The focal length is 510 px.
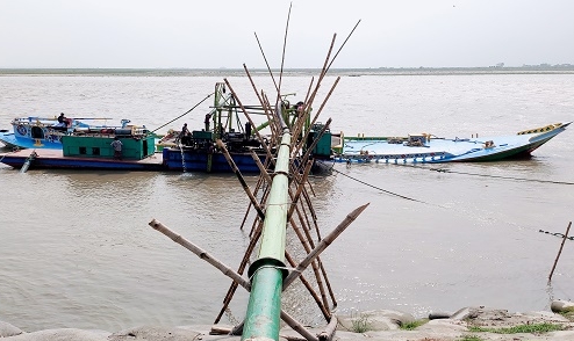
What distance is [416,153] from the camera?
2292 centimetres

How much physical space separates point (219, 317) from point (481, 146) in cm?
2039

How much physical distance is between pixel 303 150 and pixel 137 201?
6693 mm

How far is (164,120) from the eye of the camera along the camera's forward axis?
39.5 metres

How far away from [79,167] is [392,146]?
1440 cm

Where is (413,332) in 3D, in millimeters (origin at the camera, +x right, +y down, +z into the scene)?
(1666, 2143, 6789)

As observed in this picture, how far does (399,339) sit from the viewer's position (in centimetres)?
632

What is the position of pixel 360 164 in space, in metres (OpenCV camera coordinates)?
(3.25, -0.28, 22.76)

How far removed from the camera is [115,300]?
896 cm

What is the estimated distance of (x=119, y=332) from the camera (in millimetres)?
7258

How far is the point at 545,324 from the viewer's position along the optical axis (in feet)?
23.8

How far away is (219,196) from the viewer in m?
17.4

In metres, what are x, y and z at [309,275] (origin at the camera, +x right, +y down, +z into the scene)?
(0.45, 2.09, 10.20)

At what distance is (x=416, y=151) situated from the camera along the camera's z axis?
2396cm

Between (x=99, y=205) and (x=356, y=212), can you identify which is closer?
(x=356, y=212)

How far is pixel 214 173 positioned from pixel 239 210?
554 centimetres

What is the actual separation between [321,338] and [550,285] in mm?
6107

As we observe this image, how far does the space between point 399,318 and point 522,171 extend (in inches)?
653

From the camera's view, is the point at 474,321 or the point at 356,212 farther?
the point at 474,321

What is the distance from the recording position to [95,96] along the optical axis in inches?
2644

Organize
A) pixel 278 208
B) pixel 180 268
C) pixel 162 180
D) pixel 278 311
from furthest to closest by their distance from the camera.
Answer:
pixel 162 180, pixel 180 268, pixel 278 208, pixel 278 311

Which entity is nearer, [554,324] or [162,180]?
[554,324]

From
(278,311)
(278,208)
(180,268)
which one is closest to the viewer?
(278,311)
